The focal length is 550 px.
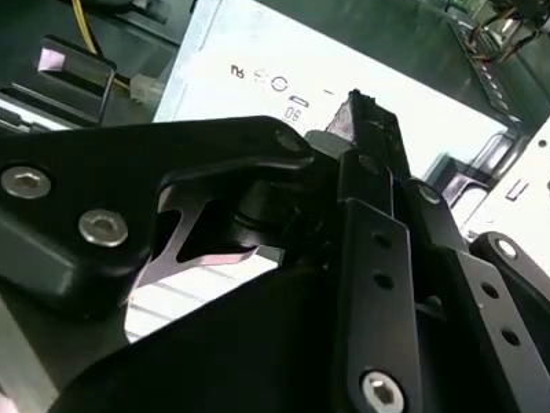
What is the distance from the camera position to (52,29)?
0.326m

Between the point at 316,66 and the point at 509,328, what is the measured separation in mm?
148

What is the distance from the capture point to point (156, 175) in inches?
3.54

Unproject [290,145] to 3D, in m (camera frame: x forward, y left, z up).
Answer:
(0.113, -0.003, 0.013)

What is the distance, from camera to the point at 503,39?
26.5cm

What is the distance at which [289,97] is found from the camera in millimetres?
218

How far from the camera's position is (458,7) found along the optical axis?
32.3cm

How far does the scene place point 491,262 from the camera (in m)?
0.108

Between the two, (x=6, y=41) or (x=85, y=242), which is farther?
(x=6, y=41)

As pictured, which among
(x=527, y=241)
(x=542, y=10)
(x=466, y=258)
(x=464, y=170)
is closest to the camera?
(x=466, y=258)

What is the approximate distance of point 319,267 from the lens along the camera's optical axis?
9.3 centimetres

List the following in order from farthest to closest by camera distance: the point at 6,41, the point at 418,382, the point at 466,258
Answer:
the point at 6,41, the point at 466,258, the point at 418,382

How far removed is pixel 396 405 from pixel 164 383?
27 millimetres

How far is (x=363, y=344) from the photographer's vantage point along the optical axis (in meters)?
0.068

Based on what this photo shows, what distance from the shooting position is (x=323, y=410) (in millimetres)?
63

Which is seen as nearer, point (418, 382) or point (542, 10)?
point (418, 382)

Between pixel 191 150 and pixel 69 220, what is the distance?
29mm

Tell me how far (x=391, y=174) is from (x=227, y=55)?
0.374 feet

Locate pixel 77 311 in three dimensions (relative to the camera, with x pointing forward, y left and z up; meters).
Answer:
(0.075, 0.026, -0.014)

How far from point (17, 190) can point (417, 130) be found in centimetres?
17.4

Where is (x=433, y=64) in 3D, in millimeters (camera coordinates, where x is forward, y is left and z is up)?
(237, -72, 64)

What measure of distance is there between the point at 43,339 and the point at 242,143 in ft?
0.166

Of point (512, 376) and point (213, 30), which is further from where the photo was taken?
point (213, 30)
